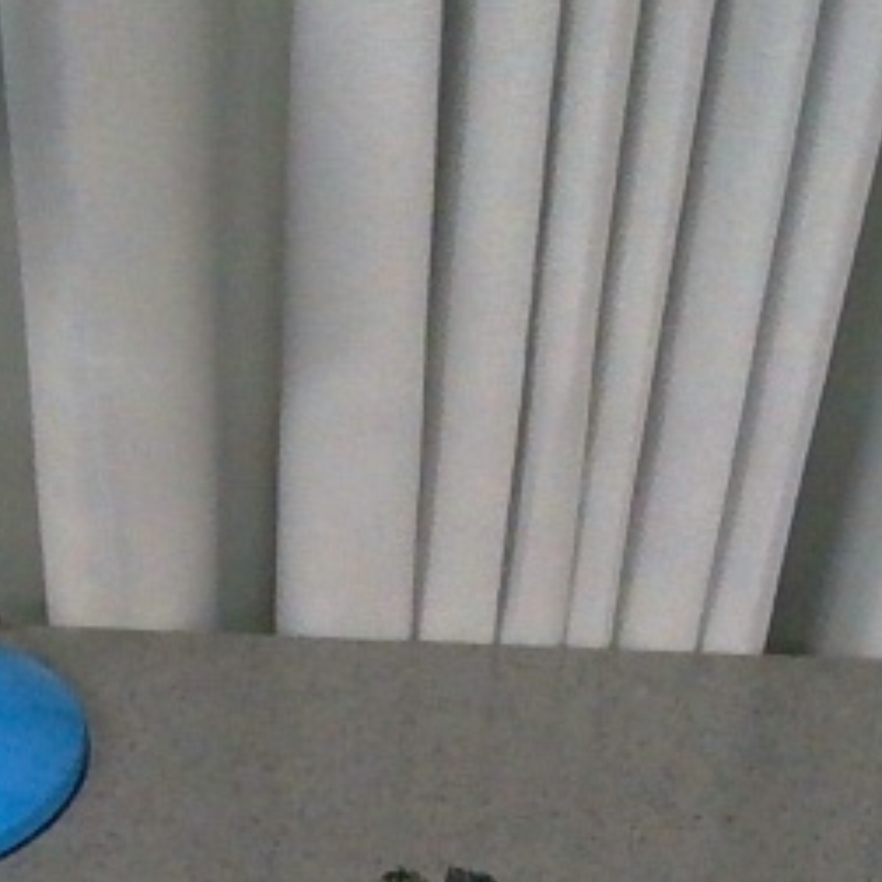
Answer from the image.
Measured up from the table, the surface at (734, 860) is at 0mm.
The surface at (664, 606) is 22mm above the table.
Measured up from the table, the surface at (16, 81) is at 234mm.
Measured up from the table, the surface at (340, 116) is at 227mm.
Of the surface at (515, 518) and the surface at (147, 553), the surface at (515, 518) is higher.
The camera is 335mm above the table.
